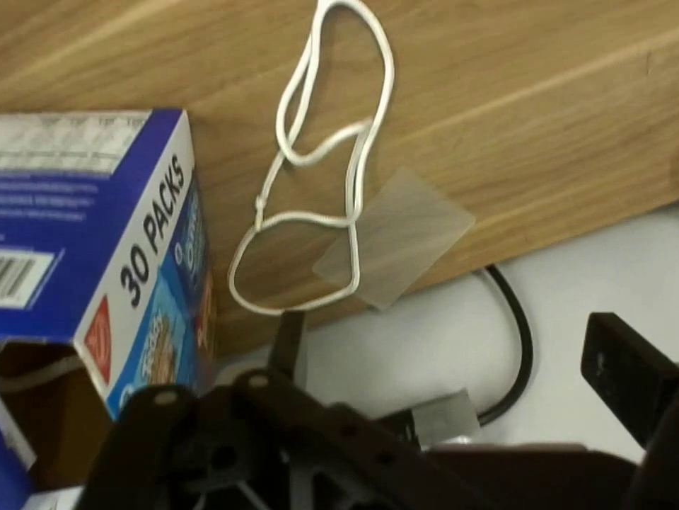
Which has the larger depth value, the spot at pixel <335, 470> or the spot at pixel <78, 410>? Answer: The farther one is the spot at pixel <78, 410>.
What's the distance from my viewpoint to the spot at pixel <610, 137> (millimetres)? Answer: Roughly 434 mm from the viewpoint.
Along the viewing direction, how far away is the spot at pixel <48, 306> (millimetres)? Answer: Estimated at 222 mm.
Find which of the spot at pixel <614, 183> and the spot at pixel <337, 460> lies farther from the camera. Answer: The spot at pixel <614, 183>, I'd say.
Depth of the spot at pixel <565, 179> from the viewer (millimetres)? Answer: I'd estimate 456 mm.
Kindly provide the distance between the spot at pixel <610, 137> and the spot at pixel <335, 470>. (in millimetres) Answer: Close to 439 mm.
